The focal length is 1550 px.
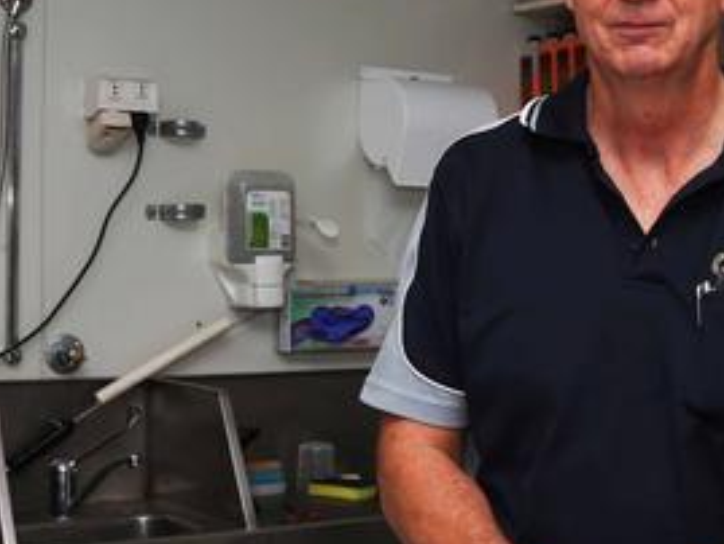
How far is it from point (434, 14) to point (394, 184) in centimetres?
42

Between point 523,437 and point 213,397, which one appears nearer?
point 523,437

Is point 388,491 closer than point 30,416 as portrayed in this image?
Yes

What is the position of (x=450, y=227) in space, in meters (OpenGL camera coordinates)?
(0.10, 0.05, -1.70)

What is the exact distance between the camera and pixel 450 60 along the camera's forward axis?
356cm

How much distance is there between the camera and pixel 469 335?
5.34 ft

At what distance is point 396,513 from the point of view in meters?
1.68

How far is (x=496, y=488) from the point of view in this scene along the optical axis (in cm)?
164

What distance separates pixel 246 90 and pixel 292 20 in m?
0.19

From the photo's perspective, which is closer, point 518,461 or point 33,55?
point 518,461

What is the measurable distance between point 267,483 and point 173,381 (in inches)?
12.0

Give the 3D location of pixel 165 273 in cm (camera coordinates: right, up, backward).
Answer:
(-39, 0, -317)

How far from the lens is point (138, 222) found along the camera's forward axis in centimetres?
313

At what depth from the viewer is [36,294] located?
119 inches

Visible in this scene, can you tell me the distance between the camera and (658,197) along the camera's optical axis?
162 cm

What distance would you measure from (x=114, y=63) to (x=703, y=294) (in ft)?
5.98

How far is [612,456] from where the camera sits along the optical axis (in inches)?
60.6

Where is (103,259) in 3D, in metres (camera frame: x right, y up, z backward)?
(-0.50, 0.02, -3.10)

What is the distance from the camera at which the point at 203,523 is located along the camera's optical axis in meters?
2.94

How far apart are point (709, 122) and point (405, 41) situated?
1.91 metres

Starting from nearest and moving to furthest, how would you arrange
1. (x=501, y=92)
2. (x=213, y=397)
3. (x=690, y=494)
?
1. (x=690, y=494)
2. (x=213, y=397)
3. (x=501, y=92)

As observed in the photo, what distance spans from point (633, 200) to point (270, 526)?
1342 millimetres

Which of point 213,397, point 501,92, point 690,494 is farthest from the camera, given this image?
point 501,92
